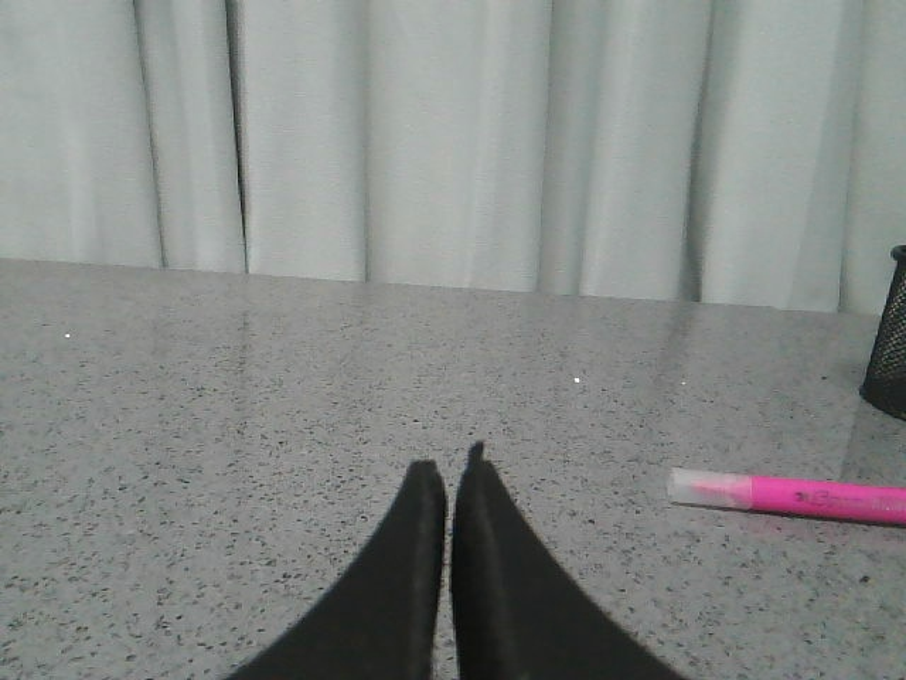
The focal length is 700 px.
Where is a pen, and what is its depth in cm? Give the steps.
Location: (690, 488)
Opposite edges: (786, 513), (789, 477)
Apparent size = sqrt((789 - 786)**2 + (513 - 477)**2) = 36 px
True size ~ 1.6 cm
Depth = focal length * true size / apparent size = 700 * 1.6 / 36 = 31.1 cm
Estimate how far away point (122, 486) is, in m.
0.303
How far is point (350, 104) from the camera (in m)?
0.588
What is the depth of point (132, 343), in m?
0.457
